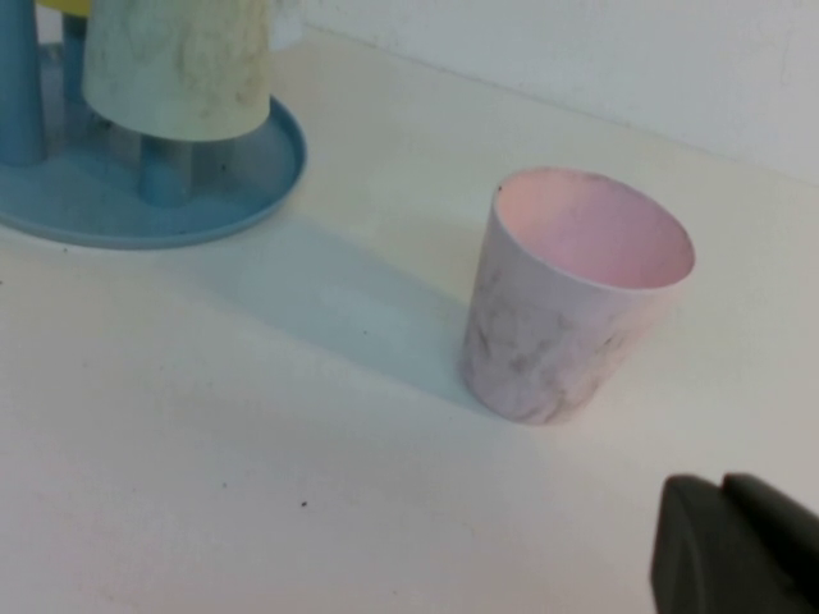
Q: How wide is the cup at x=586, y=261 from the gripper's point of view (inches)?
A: Approx. 2.6 in
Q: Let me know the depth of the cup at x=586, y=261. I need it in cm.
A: Approx. 32.9 cm
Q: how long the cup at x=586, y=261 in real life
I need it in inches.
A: Approx. 3.9 in
